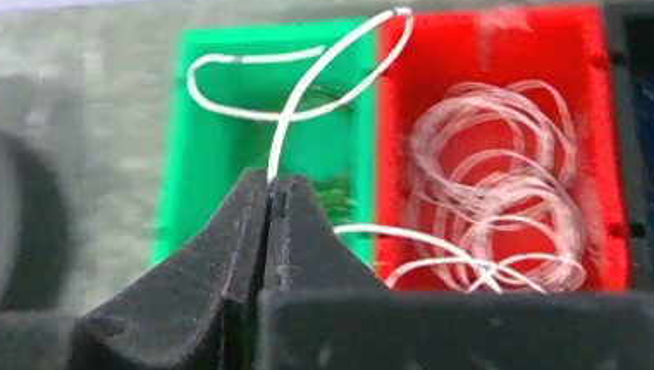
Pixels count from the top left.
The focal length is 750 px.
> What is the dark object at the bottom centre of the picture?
A black robotic gripper
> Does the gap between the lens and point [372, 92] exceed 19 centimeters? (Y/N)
Y.
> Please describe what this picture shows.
A black gripper holds a white cord above a green bin and a red bin, the latter containing a tangle of pale, looped cords.
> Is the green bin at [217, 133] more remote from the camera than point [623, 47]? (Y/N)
Y.
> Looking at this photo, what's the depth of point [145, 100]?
53.1 centimeters.
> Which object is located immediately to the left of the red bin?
A green bin
